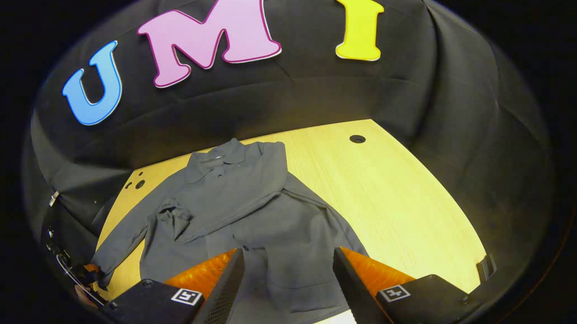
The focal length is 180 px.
Depth check: which is nearer the camera, the spot at <285, 110> or the spot at <373, 164>?
spot at <373, 164>

Depth check: which is nearer the camera, the spot at <261, 250> or the spot at <406, 143>?
spot at <261, 250>

Depth check: which is nearer the camera, the spot at <169, 286> or the spot at <373, 98>?
spot at <169, 286>

How far from the camera would you say the spot at <383, 214> is? (in centimeters)
32.6

Can you estimate how far the spot at <373, 164> is from the spot at <373, 98>? (in centimeters)
31.3

